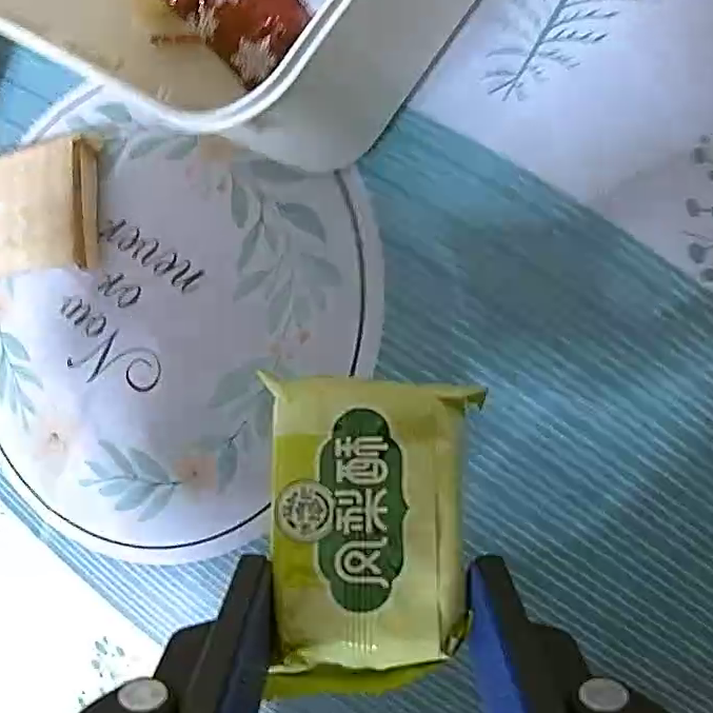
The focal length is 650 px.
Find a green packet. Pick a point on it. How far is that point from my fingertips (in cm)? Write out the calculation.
Where the fingertips would meet: pixel (375, 582), depth ≈ 12.9 cm
Green packet: pixel (370, 520), depth ≈ 11.6 cm
Forward = object depth - fingertip depth = 11.6 - 12.9 = -1.3 cm
Right of the fingertips ≈ -0.1 cm
Down from the fingertips ≈ -1.5 cm
Distance = √(forward² + right² + down²) = √((-1.3)² + (-0.1)² + (-1.5)²) = 2.0 cm
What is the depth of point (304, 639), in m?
0.113
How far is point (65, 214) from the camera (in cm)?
23.5
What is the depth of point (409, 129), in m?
0.209
